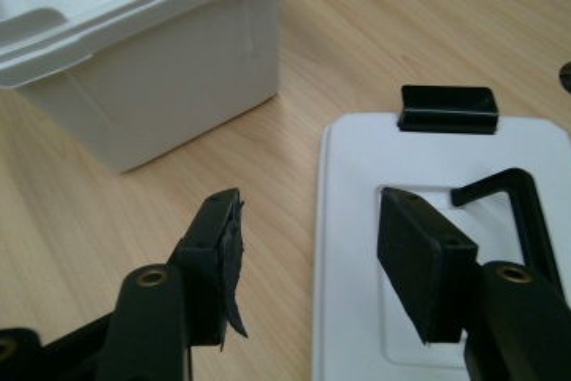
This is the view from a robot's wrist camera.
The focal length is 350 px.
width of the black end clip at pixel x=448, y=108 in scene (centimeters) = 4
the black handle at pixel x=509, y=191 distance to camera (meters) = 0.19
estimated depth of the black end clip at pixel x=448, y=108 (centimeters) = 24
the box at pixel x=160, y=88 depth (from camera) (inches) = 9
